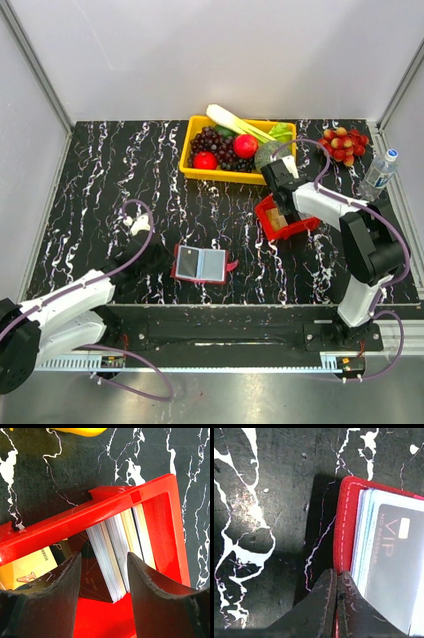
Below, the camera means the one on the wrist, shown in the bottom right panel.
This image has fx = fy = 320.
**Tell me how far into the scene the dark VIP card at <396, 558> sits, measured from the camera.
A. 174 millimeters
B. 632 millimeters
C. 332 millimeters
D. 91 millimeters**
A.

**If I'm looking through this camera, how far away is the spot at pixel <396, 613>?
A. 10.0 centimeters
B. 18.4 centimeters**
B.

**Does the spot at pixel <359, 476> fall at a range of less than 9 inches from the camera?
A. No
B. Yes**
B.

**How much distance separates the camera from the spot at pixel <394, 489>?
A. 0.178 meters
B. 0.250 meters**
A.

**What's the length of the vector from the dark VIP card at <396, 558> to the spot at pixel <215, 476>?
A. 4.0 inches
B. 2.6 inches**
A.

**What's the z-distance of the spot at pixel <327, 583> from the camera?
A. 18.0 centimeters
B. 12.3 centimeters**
B.

